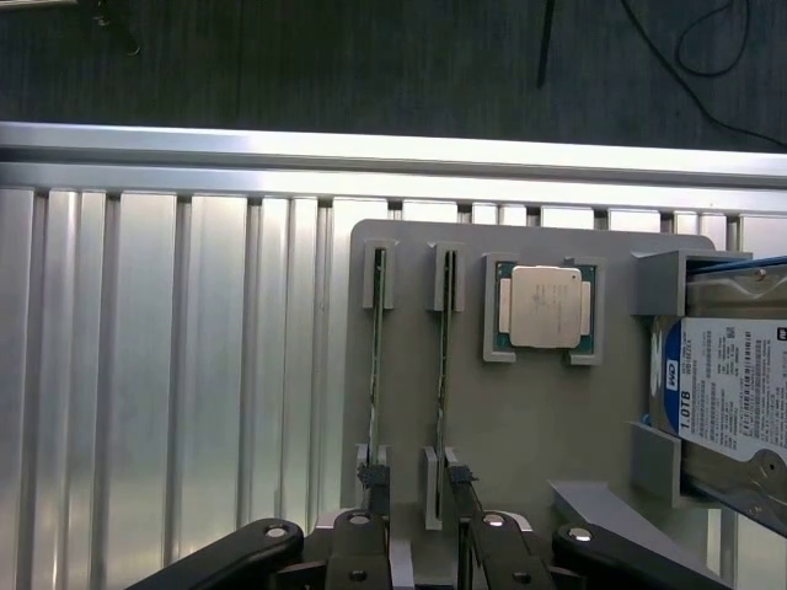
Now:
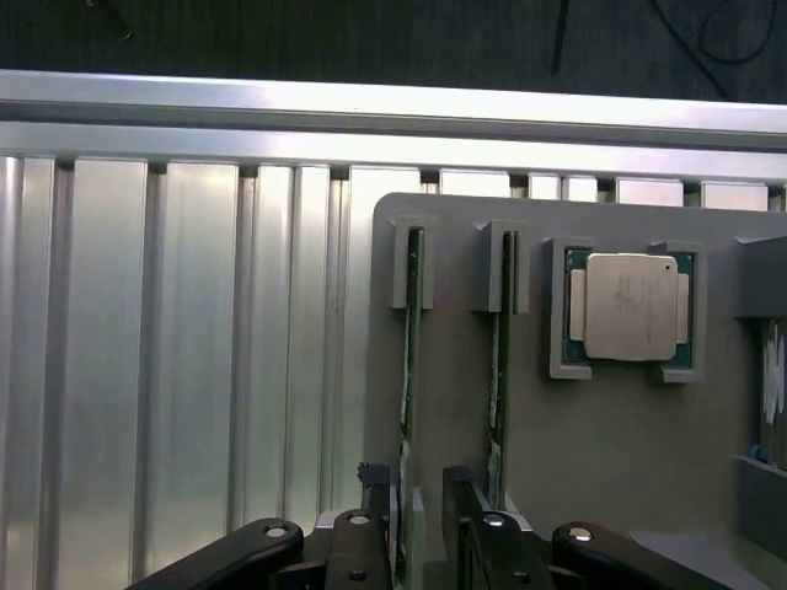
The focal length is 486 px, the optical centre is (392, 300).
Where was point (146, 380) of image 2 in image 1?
[176, 364]
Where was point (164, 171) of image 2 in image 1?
[189, 201]
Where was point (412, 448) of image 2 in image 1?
[377, 411]
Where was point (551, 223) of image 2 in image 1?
[486, 242]
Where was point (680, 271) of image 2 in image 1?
[584, 279]
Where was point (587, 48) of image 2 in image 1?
[570, 62]
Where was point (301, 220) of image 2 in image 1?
[296, 240]
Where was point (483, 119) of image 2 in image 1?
[437, 161]
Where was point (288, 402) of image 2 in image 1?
[285, 381]
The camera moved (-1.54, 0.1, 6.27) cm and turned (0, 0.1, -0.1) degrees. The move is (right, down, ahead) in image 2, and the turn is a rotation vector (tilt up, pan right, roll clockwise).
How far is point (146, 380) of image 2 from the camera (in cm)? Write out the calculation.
Same point in image 1: (176, 364)
Lens distortion: small
With the camera's turn undone = (176, 364) rotated by (0, -0.1, 0.1) degrees = (175, 364)
Shift in x = 175 - 146 = 29 px
Pixels from centre = 175 - 392 = -217 px
Depth = (focal length · move right - pixels from centre · move ahead) / shift = (486 · (-1.54) - (-217) · 6.27) / 29 = (-748.44 - (-1360.59)) / 29 = 612.15 / 29 = 21.1 cm
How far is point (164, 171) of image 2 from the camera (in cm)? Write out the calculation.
Same point in image 1: (189, 201)
Lens distortion: small
With the camera's turn undone = (189, 201) rotated by (0, -0.1, 0.1) degrees = (188, 201)
Shift in y = 201 - 171 = 30 px
Pixels from centre = 201 - 300 = -99 px
Depth = (focal length · move down - pixels from centre · move ahead) / shift = (486 · 0.1 - (-99) · 6.27) / 30 = (48.6 - (-620.73)) / 30 = 669.33 / 30 = 22.3 cm
